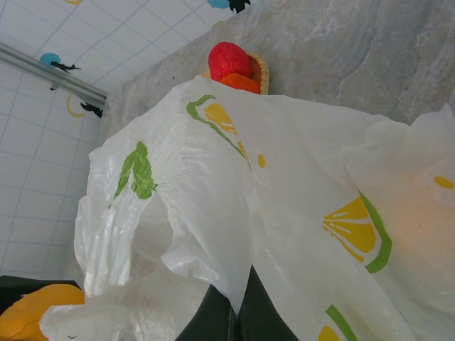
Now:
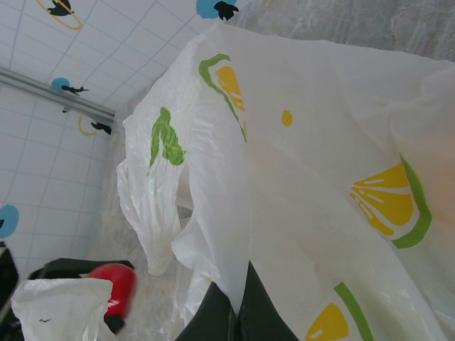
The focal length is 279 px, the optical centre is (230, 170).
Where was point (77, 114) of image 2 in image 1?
[66, 93]
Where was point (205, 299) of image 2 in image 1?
on the gripper
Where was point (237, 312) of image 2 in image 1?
on the gripper
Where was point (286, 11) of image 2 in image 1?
[304, 12]
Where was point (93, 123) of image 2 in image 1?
[83, 104]
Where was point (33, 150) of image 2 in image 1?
[16, 128]
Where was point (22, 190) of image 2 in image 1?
[3, 170]
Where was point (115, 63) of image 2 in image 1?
[113, 44]
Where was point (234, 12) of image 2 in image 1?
[246, 5]
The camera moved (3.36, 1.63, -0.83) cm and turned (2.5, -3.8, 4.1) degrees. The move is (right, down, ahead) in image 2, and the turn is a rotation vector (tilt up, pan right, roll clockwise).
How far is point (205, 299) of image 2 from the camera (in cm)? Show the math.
Match in image 1: it moves with the camera, so can't triangulate
Depth ≈ 6.6 cm
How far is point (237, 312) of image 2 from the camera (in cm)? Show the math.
Match in image 1: it moves with the camera, so can't triangulate
Depth ≈ 6.4 cm
